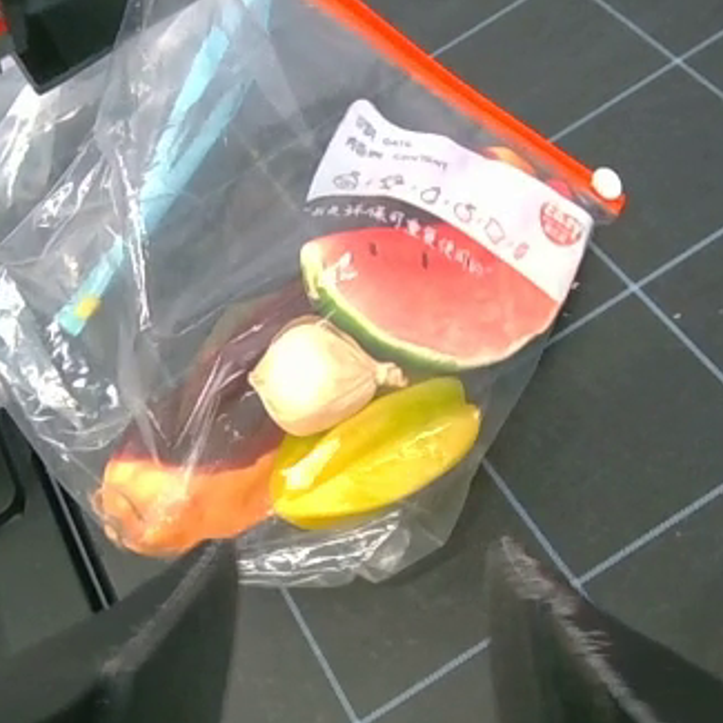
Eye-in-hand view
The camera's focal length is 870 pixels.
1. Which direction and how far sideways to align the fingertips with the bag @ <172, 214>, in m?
Left by 0.077m
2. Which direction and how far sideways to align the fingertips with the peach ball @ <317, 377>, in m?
Left by 0.020m
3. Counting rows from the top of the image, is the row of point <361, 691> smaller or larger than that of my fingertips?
Larger
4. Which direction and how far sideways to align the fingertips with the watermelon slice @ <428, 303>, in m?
Right by 0.023m
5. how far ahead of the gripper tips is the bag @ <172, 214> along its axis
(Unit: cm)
About 20.6cm
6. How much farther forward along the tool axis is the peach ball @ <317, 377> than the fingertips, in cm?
About 15.3cm
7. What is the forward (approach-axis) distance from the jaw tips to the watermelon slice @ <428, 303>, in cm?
About 19.1cm
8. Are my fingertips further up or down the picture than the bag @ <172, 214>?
Down
